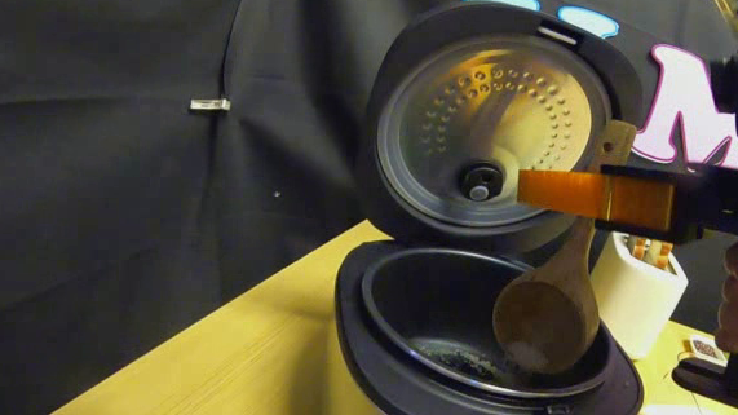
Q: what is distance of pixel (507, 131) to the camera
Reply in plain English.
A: I'd say 33.6cm.
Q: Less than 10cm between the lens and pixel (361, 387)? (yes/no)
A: no
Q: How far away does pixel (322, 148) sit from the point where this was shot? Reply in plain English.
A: Looks like 90.4cm.
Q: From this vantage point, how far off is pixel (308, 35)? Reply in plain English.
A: 88.1cm from the camera.
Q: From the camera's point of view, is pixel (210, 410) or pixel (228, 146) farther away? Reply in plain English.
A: pixel (228, 146)
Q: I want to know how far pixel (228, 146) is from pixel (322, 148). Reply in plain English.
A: The distance is about 22.6cm.
